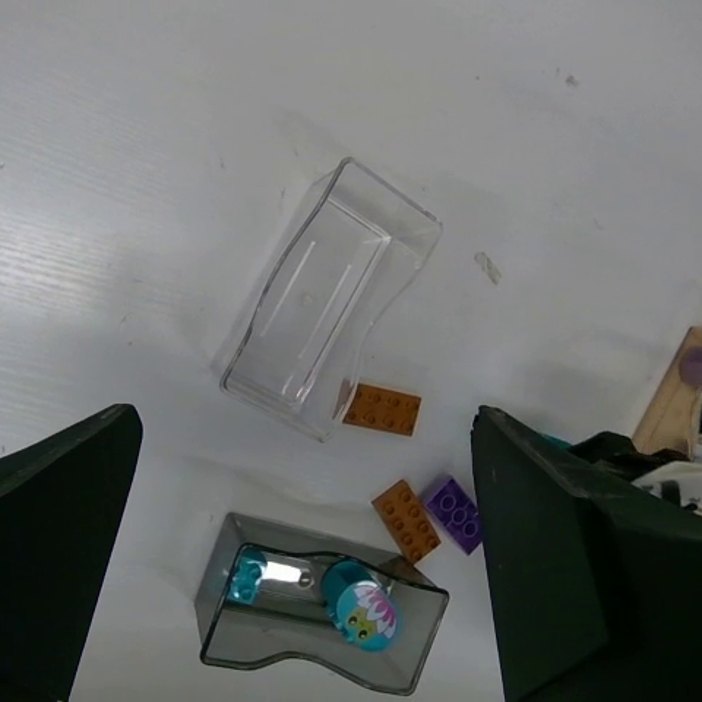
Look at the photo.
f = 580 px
By how much should the gripper move forward to bring its tips level with the purple lego @ (446, 500)?
Answer: 11.7 cm
Is the orange lego @ (399, 508) rightward of where the gripper currently is?
Answer: yes
Moving forward 20 cm along where it's aimed, does the hand stay short of the orange lego @ (399, 508)?
Answer: no
Give me the side offset to the purple lego @ (446, 500), measured from the fingertips.
Answer: right 10.8 cm
